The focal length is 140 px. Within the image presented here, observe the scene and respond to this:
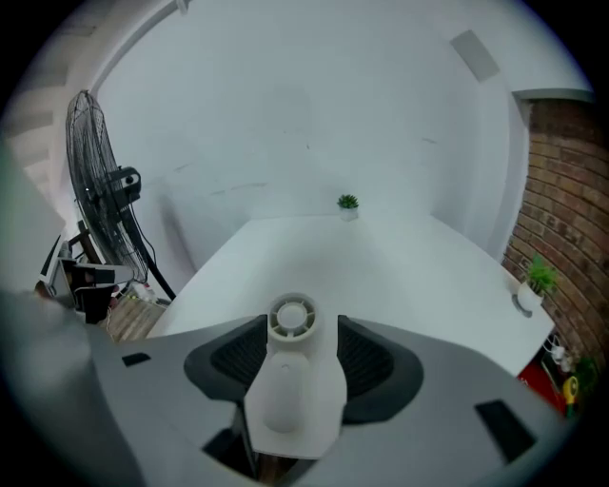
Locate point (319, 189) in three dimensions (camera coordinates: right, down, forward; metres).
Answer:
(0.052, -0.213, 0.503)

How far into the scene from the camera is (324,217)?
0.528 metres

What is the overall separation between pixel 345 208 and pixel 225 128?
0.534 meters

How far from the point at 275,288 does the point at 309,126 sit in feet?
1.662

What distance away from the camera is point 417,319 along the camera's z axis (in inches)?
6.64

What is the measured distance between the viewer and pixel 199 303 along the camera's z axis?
0.230 m

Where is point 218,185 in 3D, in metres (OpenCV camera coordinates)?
(-0.356, -0.255, 0.513)

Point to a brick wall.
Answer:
(560, 200)

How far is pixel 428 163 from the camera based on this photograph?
405mm

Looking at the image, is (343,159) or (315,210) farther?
(315,210)

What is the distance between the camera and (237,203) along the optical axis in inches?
21.46

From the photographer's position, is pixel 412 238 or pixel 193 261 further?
pixel 193 261

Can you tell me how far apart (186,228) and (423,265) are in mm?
950

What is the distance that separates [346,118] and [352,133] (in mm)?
56

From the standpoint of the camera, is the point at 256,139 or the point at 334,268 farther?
the point at 256,139

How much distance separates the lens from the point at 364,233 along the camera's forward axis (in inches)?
15.79

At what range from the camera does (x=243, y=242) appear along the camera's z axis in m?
0.418

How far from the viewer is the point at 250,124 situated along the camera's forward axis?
398 mm
